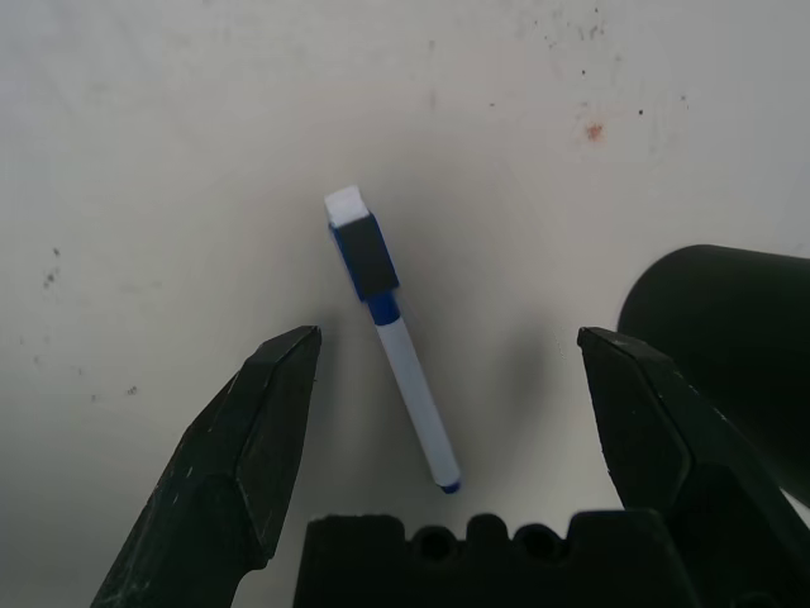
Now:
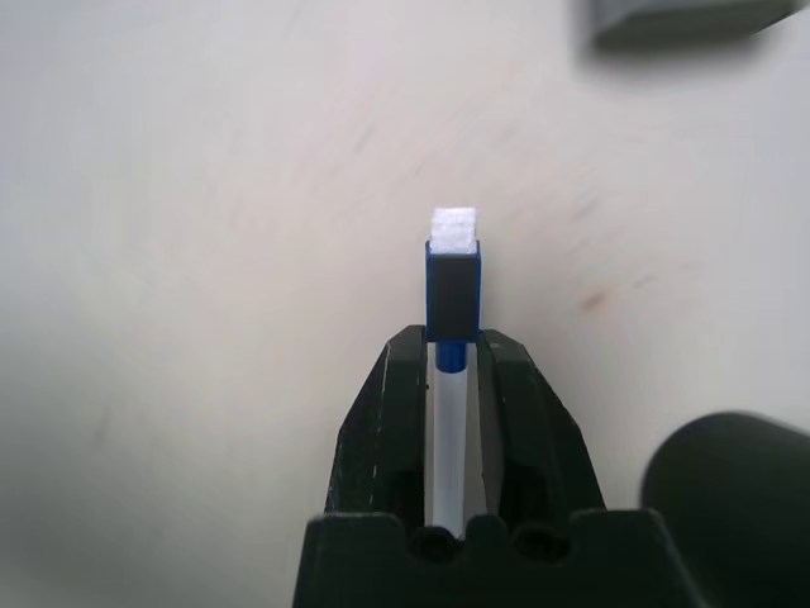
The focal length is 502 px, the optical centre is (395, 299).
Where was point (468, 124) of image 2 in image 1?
out of view
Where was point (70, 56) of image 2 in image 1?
out of view
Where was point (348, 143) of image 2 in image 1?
out of view
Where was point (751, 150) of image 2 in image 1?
out of view
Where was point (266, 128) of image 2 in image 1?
out of view
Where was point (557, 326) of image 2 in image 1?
[561, 156]
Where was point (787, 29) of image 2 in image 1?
out of view
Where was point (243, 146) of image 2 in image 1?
out of view
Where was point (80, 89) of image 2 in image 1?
out of view
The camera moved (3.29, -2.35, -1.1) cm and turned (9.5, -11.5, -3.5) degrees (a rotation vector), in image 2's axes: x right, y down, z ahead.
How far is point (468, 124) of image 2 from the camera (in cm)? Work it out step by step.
Same point in image 1: out of view, so can't triangulate
Estimated depth: about 14.9 cm
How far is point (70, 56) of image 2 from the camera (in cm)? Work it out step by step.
Same point in image 1: out of view, so can't triangulate
Estimated depth: about 14.0 cm
